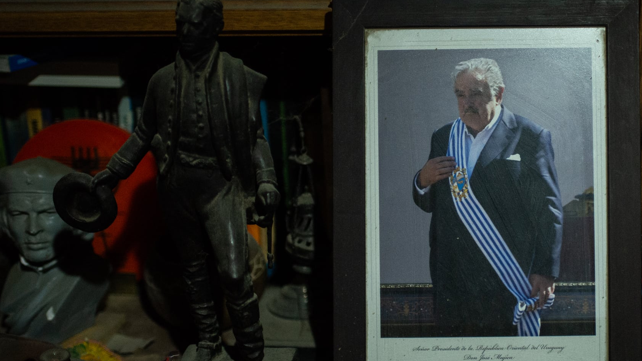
**Question:** From the camera's point of view, how much farther is the red disc located at (128, 194) than the framed photograph of man located at (487, 207)?
**Answer:** 20.9cm

**Question:** From the camera's point of view, how much farther is the bust of man with cap located at (45, 256) than the statue holding hat located at (200, 181)?
**Answer:** 19.2cm

**Question:** what is distance of the surface at (350, 224) to the camera
**Answer:** 86.4cm

**Question:** What is the distance between the camera and the surface at (401, 293)?
**Answer:** 86.6cm

